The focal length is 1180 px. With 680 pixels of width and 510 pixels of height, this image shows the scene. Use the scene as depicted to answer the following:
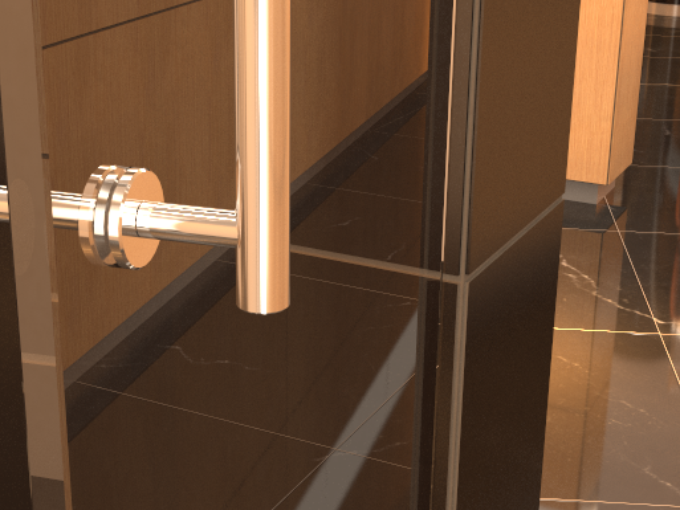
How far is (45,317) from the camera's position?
0.49 m

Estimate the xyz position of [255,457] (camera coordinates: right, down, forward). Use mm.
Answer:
(-55, 132, 769)

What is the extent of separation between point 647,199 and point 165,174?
4.56 metres

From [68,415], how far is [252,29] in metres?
0.18

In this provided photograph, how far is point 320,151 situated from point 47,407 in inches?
14.6

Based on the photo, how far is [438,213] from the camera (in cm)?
130

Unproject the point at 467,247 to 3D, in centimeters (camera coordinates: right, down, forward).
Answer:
(15, -1, 136)

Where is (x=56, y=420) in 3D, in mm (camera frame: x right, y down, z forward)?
(-122, 71, 510)

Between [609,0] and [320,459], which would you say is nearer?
[320,459]

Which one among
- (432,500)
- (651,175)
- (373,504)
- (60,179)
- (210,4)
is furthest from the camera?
(651,175)

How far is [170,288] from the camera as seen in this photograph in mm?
604

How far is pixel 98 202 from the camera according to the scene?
52 centimetres

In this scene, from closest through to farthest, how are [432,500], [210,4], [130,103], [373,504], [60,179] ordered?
1. [60,179]
2. [130,103]
3. [210,4]
4. [373,504]
5. [432,500]

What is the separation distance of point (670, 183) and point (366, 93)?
14.6 feet

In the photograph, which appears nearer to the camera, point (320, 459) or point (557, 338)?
point (320, 459)

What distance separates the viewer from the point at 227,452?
716mm

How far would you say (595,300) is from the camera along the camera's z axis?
3.84 meters

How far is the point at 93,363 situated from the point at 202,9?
0.63ft

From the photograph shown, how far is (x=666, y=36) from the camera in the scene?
29.8ft

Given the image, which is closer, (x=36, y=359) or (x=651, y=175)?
(x=36, y=359)

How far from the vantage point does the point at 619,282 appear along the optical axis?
399 cm

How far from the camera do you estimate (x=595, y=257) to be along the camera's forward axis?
422 centimetres

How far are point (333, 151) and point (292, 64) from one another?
0.42ft
